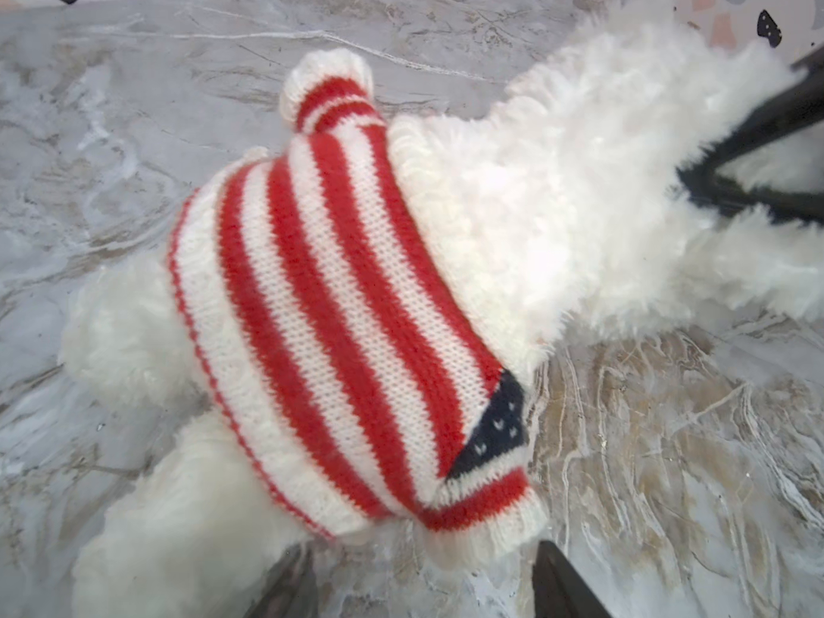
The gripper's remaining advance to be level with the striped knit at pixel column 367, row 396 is 3 cm.
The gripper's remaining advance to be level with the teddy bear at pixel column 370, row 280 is 4 cm.
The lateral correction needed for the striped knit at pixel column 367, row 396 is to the left.
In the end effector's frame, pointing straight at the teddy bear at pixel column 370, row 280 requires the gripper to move up.
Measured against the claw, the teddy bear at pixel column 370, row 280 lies left.
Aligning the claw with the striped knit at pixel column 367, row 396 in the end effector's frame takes 1 cm left and 3 cm up.
